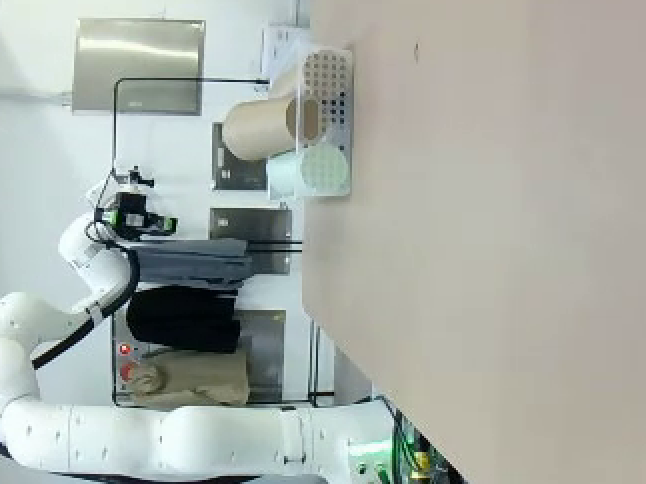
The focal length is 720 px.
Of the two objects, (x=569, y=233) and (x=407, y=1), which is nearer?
(x=569, y=233)

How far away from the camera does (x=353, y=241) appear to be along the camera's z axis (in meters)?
0.923

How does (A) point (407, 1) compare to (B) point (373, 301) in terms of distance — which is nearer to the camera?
(A) point (407, 1)

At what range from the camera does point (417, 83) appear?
0.689 metres

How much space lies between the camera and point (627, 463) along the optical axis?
1.110ft

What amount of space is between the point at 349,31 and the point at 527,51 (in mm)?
523

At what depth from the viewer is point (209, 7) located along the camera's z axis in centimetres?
411.3

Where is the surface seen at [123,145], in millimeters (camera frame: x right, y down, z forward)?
(-1124, -565, 4000)

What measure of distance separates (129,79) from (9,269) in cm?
128.3

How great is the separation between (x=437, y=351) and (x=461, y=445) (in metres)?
0.091

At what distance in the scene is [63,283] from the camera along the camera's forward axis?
398.5 centimetres

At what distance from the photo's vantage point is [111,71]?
156.49 inches

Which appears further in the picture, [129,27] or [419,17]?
[129,27]

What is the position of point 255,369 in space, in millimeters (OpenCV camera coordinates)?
(-410, 762, 4319)

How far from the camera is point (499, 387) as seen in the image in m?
0.493

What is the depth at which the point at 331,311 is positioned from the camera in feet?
3.414

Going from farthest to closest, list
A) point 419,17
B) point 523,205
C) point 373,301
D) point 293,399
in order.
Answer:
point 293,399
point 373,301
point 419,17
point 523,205

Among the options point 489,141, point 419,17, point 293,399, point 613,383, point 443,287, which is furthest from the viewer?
point 293,399

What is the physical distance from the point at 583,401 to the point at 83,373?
4.115 meters

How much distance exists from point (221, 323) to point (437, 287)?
3.604m

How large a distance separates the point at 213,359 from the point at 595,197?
3938 millimetres

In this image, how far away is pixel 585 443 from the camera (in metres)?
0.381

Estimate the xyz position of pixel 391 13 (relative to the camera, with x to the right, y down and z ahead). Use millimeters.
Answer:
(75, -253, 772)
